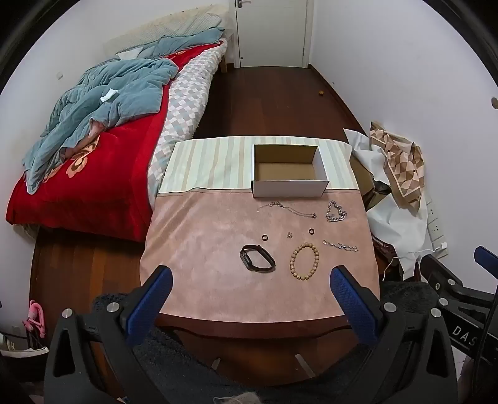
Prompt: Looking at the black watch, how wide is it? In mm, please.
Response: 69 mm

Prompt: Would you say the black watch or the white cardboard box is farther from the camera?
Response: the white cardboard box

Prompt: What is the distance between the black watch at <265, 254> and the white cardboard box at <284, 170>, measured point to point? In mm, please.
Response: 243 mm

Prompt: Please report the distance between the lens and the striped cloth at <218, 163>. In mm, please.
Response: 538 mm

